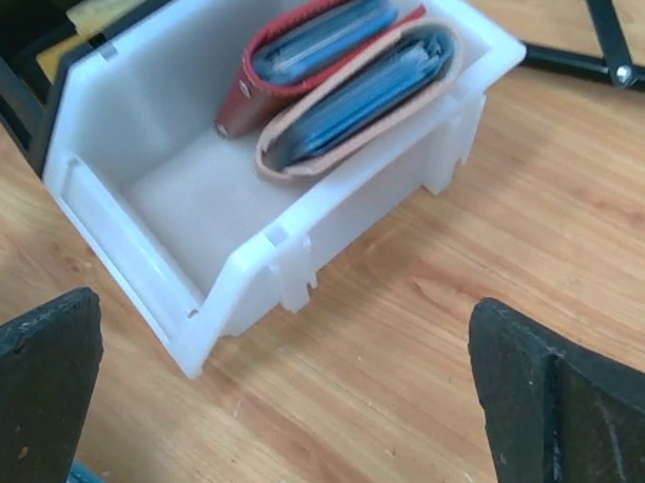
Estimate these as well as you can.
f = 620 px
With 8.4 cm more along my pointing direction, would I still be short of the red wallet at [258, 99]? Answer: Yes
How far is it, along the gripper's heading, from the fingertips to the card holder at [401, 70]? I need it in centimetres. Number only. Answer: 10.8
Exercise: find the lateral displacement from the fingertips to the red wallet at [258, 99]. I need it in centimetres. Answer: 1.5 to the left
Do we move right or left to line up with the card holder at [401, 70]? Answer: right
